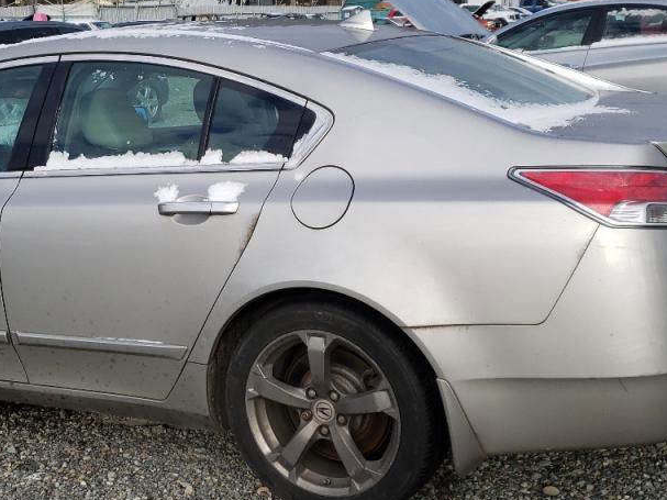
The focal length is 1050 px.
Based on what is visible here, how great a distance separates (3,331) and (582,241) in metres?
1.98

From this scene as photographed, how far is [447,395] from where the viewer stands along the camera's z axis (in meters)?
2.97

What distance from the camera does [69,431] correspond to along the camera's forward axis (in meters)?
4.05

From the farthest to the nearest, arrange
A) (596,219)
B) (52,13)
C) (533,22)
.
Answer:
1. (52,13)
2. (533,22)
3. (596,219)

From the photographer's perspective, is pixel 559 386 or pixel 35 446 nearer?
pixel 559 386

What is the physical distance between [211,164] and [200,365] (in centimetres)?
63

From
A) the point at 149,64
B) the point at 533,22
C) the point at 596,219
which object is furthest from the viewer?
the point at 533,22

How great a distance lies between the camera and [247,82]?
3.31 metres

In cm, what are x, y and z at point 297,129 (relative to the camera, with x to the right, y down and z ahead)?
(-11, -37, 321)

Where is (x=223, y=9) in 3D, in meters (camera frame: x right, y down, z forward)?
(-6.37, -13.87, 60.49)

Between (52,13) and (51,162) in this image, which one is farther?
(52,13)

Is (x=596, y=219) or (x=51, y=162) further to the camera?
(x=51, y=162)

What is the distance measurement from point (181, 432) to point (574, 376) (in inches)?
69.2

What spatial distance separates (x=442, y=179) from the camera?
299cm

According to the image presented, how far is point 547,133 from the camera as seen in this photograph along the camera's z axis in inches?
120

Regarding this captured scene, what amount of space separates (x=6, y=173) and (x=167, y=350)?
0.92 metres

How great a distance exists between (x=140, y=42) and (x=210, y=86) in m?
0.40

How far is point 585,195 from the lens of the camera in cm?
286

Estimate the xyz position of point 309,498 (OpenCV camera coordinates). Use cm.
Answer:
(-8, 77, 325)

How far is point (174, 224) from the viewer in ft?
10.6

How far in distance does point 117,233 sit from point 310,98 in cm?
75

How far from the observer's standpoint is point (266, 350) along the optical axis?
3.17 meters

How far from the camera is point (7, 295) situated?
11.6 feet
